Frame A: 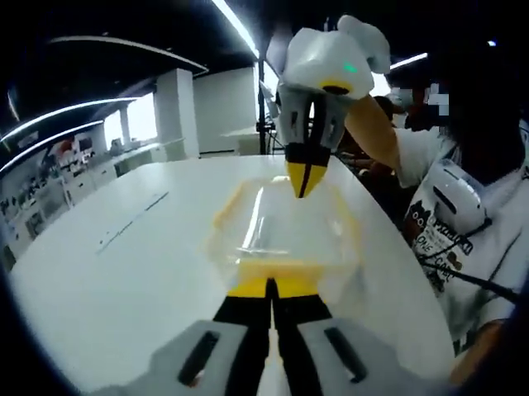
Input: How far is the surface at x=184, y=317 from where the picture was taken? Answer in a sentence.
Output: I'd estimate 5.6 inches.
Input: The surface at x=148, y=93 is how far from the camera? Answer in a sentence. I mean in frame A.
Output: That's 146.5 inches.
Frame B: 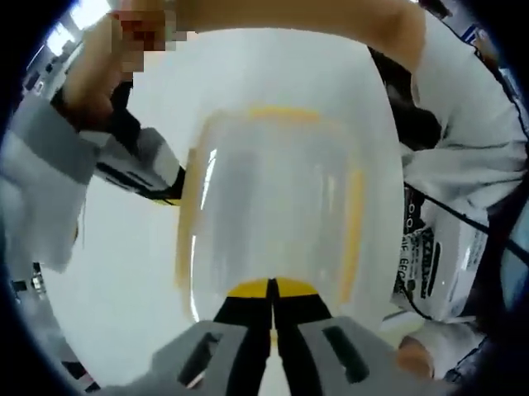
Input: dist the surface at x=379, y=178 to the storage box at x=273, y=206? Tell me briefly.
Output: Just about 6.3 inches.
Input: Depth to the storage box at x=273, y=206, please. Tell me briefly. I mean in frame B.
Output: 8.1 inches, roughly.
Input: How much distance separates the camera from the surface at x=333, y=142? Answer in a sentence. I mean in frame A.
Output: Its depth is about 7.2 inches.
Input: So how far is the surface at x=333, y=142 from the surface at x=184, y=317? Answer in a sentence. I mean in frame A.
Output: It comes to 10.3 inches.
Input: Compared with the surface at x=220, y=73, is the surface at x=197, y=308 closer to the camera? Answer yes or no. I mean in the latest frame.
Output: yes
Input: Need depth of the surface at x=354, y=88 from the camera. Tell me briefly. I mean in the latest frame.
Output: Around 9.2 inches.
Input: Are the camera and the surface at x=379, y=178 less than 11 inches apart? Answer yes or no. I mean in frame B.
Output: yes
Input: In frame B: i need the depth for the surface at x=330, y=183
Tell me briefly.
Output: 8.3 inches, roughly.
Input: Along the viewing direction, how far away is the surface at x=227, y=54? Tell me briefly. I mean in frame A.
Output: Looks like 125.7 inches.
